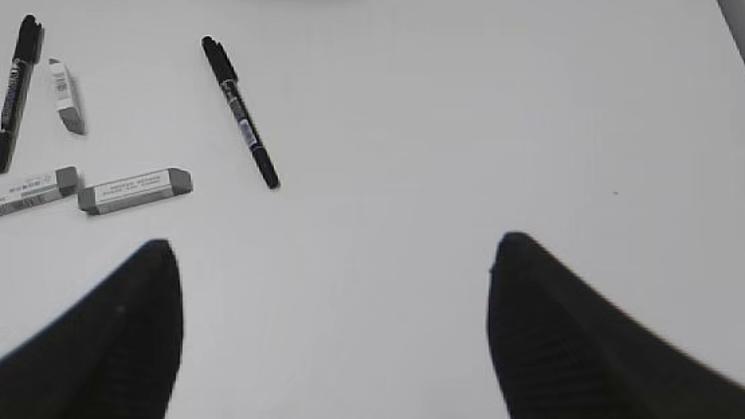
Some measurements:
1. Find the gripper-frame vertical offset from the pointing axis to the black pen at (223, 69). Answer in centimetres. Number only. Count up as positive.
-6.6
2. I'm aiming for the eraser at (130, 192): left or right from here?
left
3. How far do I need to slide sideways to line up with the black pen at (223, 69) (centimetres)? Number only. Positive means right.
-7.4
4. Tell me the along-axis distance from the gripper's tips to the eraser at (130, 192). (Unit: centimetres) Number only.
25.0
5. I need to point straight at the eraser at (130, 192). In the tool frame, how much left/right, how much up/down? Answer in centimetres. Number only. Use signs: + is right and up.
[-12.0, -11.4]
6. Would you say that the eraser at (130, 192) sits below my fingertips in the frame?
no
